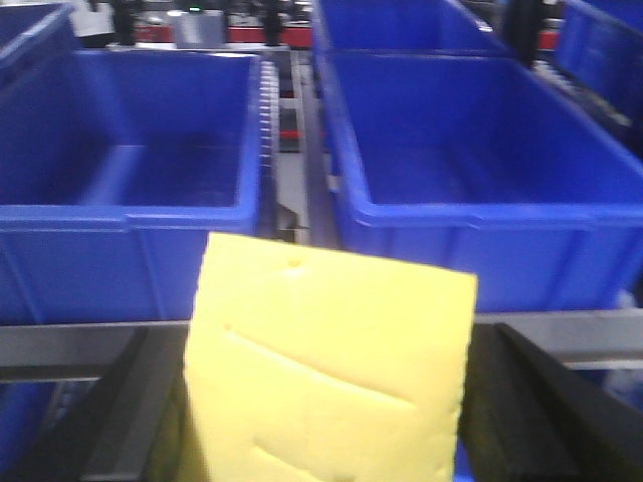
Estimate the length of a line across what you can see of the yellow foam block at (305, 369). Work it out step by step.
True size ≈ 5.2 cm
Edges: (186, 355), (462, 389)
Apparent size = √((462 - 186)² + (389 - 355)²) = 278 px
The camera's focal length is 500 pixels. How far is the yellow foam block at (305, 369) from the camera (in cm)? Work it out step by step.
Distance = focal length · true size / apparent size = 500 · 5.2 / 278 = 9.4 cm
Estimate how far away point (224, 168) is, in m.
0.860
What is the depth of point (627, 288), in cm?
59.2
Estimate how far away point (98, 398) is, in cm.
8.7
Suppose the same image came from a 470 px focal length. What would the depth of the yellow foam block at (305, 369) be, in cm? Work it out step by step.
Distance = focal length · true size / apparent size = 470 · 5.2 / 278 = 8.8 cm
